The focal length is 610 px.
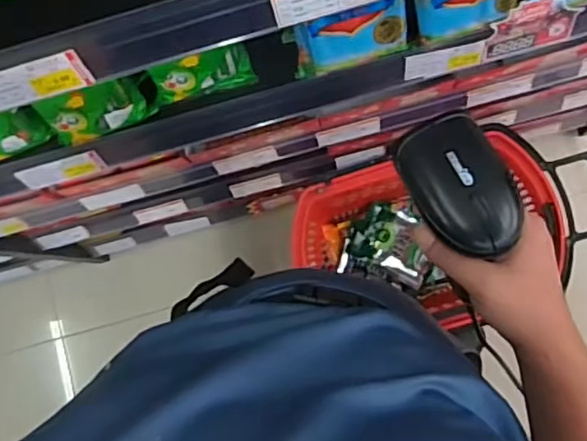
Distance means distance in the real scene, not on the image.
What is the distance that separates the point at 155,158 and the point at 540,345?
614 mm

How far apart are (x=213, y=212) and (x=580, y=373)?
100.1 centimetres

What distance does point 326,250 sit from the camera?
1251 mm

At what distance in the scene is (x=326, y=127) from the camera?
88.4cm

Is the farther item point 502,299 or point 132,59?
point 132,59

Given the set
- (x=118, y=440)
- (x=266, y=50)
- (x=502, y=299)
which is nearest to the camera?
(x=118, y=440)

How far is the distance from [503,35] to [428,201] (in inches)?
13.88

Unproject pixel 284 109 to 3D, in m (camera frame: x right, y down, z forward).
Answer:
(-0.012, -0.145, 0.805)

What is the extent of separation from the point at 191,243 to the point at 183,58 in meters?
0.815

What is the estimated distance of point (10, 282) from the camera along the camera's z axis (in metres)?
1.425

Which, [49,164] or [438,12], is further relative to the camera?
[49,164]

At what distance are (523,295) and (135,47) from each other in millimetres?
348

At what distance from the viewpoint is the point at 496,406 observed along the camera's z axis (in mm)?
447

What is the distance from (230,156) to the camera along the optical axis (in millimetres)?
901

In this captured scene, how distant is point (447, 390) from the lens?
42.1cm

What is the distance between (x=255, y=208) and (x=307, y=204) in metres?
0.254

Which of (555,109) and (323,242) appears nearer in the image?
(555,109)

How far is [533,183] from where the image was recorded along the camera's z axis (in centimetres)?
106.3

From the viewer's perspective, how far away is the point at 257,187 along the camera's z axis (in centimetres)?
112.1

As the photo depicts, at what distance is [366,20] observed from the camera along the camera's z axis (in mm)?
631

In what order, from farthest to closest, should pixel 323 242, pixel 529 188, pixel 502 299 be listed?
pixel 323 242
pixel 529 188
pixel 502 299

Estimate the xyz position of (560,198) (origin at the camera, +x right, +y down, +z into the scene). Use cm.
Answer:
(45.5, -3.7, 104.8)

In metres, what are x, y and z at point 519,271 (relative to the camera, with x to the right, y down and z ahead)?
(0.154, 0.034, 0.418)
